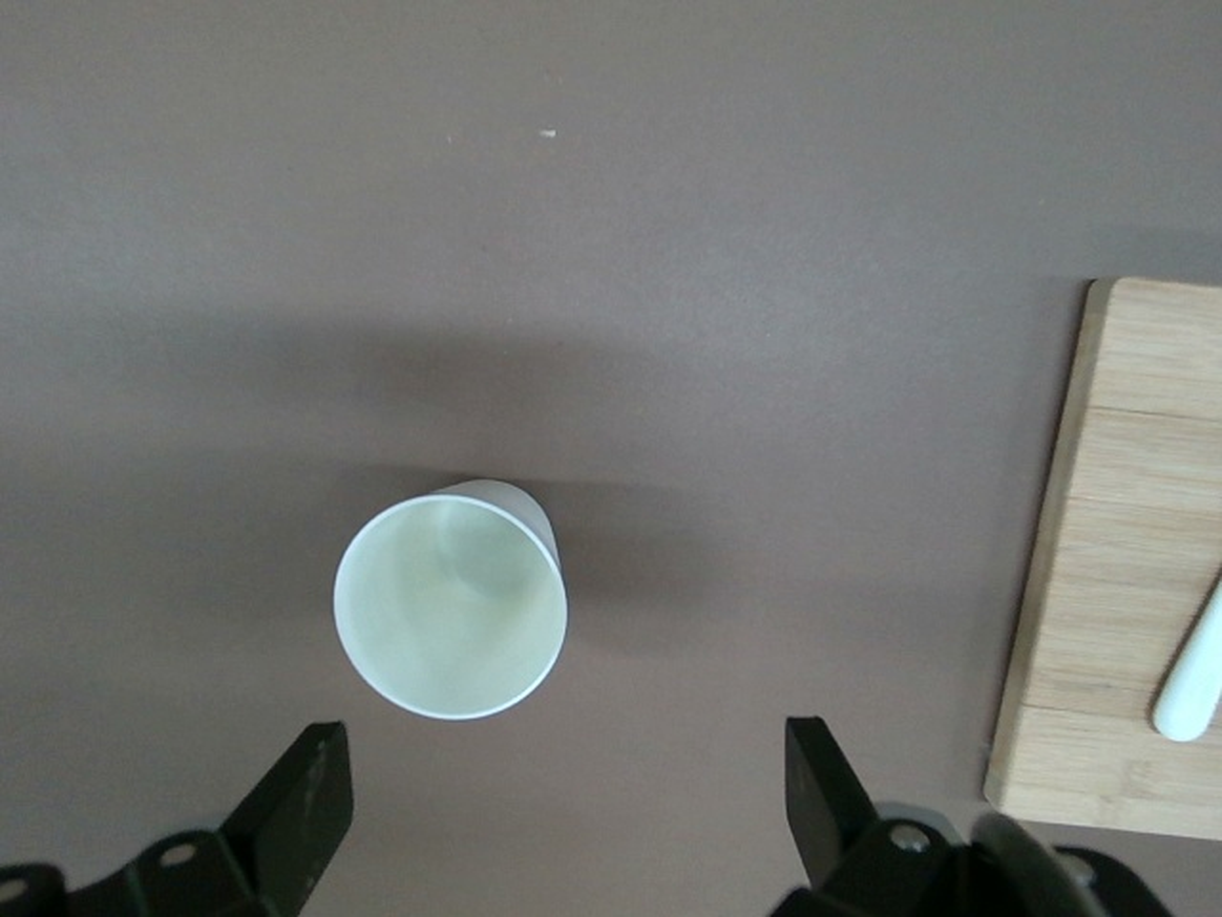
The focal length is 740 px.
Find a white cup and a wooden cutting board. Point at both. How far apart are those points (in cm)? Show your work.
White cup: at (451, 606), depth ≈ 30.1 cm
Wooden cutting board: at (1127, 562), depth ≈ 30.7 cm
Difference across the image ≈ 28.2 cm
Depth difference = 30.7 − 30.1 = 0.6 cm
Total distance = √(difference across the image² + depth difference²) = √(28.2² + 0.6²) = 28.2 cm
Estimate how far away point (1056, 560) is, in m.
0.307
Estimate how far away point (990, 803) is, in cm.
33.5
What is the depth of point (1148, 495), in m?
0.302
